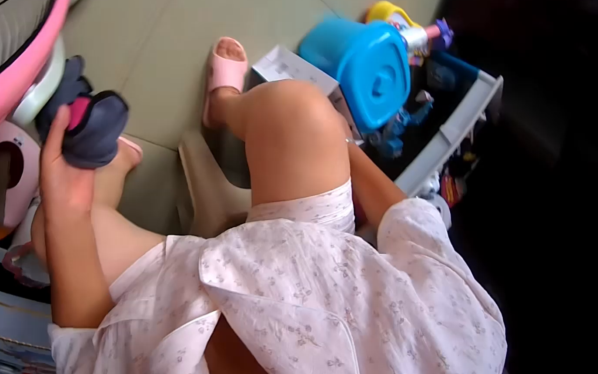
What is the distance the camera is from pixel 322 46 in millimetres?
620

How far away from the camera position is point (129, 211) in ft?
2.664

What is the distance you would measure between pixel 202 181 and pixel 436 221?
48.3 cm

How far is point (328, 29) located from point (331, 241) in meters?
0.562

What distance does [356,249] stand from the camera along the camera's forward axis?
0.224 meters

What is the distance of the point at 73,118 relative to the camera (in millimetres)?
204

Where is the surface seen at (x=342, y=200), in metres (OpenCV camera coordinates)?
(0.057, 0.018, 0.354)

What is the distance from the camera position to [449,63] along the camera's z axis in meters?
0.887

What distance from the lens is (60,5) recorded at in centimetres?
15.3

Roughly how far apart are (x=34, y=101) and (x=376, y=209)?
0.467 m

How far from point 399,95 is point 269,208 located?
0.543 meters

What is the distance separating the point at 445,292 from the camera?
174 mm

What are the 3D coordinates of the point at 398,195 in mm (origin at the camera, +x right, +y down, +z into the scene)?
(165, 17, 421)

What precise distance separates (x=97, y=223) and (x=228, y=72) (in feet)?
1.597

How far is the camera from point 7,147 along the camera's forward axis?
334 mm

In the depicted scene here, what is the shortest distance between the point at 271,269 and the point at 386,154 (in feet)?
3.293

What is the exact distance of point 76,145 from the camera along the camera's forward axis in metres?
0.210

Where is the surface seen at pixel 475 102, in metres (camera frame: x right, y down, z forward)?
(0.612, -0.248, 0.728)
